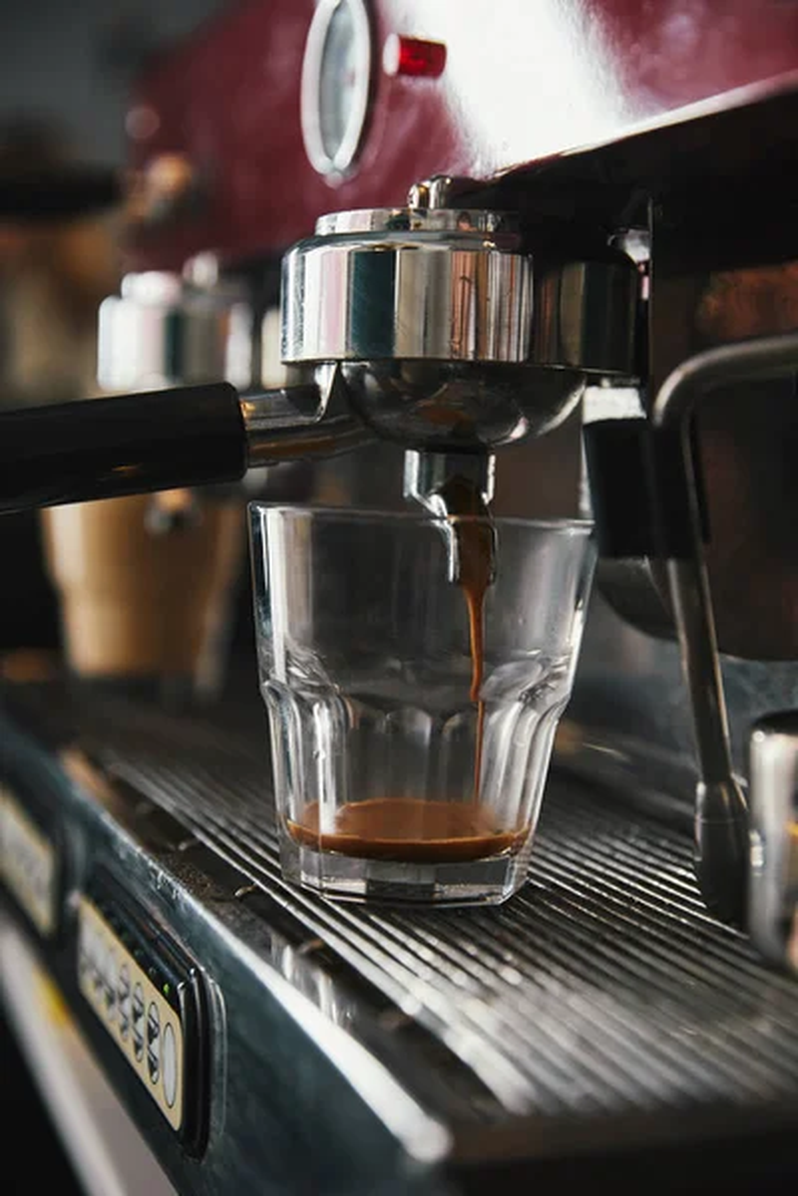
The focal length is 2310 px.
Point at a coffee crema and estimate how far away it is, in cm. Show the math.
Location: (407, 832)
Edges: (286, 824), (527, 836)
Apparent size = sqrt((527 - 286)^2 + (836 - 824)^2) = 241 px
Physical size: about 5.5 cm
Depth = focal length * physical size / apparent size = 2310 * 5.5 / 241 = 52.7 cm
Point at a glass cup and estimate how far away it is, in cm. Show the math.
Location: (413, 694)
Edges: (409, 897), (413, 515)
Apparent size = sqrt((413 - 409)^2 + (897 - 515)^2) = 382 px
Physical size: about 8.9 cm
Depth = focal length * physical size / apparent size = 2310 * 8.9 / 382 = 53.8 cm
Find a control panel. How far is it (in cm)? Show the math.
Location: (146, 1003)
Edges: (94, 882), (200, 1147)
Apparent size = sqrt((200 - 94)^2 + (1147 - 882)^2) = 285 px
Physical size: about 6.8 cm
Depth = focal length * physical size / apparent size = 2310 * 6.8 / 285 = 55.1 cm
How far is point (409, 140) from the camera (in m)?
0.613
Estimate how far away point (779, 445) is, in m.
0.560
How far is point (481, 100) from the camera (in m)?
0.568
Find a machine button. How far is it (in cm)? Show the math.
Location: (170, 1065)
Edges: (168, 1023), (170, 1107)
Apparent size = sqrt((170 - 168)^2 + (1107 - 1023)^2) = 84 px
Physical size: about 1.9 cm
Depth = focal length * physical size / apparent size = 2310 * 1.9 / 84 = 52.2 cm
